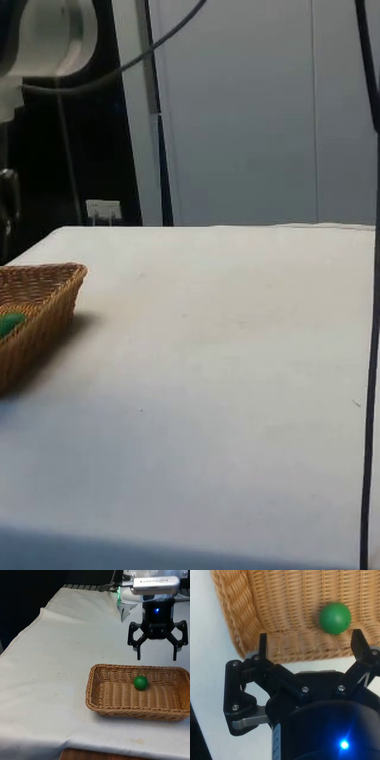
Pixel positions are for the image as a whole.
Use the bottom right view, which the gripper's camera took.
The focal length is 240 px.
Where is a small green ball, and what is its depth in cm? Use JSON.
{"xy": [334, 618], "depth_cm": 33.4}
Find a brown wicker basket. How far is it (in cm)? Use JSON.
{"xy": [235, 605], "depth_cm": 32.3}
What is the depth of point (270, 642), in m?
0.372
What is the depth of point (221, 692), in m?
0.471
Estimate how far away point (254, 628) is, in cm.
36.3
